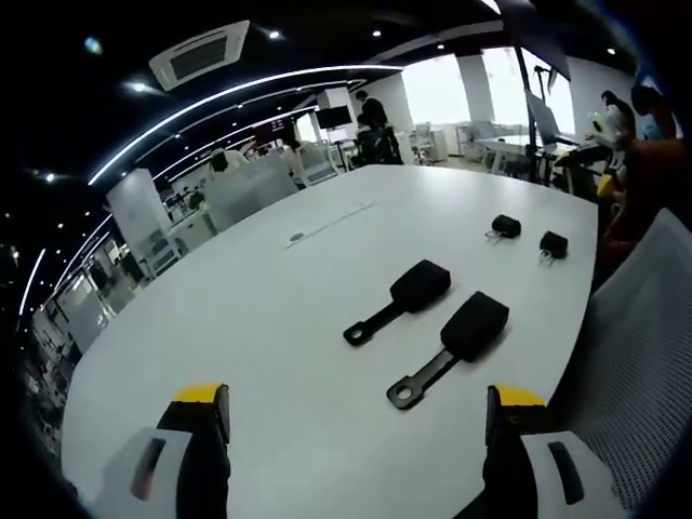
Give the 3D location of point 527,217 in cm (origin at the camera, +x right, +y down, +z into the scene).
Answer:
(38.1, -12.8, 40.0)

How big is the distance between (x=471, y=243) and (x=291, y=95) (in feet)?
20.78

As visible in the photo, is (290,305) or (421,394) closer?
(421,394)

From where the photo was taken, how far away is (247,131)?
4.76m

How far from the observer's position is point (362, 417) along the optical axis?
19.5 cm

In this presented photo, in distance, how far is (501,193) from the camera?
528mm

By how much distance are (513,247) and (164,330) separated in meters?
0.77

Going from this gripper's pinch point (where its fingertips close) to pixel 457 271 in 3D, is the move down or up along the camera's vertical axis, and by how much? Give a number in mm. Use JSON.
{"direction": "up", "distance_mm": 63}

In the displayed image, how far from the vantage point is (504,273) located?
0.30 meters

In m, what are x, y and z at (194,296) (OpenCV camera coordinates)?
(-0.425, 0.057, 0.487)

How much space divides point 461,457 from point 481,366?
0.329 ft

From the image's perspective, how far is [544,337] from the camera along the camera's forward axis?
0.641 feet

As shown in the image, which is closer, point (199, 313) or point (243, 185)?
point (199, 313)

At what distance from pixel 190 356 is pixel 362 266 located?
0.36 m

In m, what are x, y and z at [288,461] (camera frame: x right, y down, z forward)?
(-0.069, 0.186, 0.165)

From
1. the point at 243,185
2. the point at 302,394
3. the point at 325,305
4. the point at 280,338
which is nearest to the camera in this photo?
the point at 302,394

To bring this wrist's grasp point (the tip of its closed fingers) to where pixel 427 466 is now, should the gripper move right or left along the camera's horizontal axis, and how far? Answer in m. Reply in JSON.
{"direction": "right", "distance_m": 0.057}

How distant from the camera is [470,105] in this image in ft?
9.86

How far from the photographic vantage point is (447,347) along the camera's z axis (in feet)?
0.71

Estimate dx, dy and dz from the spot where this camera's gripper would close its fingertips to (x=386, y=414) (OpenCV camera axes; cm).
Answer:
(2.5, 7.7, 7.7)

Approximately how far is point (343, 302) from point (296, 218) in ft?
1.51

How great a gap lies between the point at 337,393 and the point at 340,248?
311 mm

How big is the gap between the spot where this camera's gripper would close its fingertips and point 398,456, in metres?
0.12

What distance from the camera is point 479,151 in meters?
3.04

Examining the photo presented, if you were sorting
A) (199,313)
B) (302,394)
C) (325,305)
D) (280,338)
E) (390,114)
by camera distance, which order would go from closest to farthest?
1. (302,394)
2. (280,338)
3. (325,305)
4. (199,313)
5. (390,114)

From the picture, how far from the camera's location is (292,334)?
310 mm
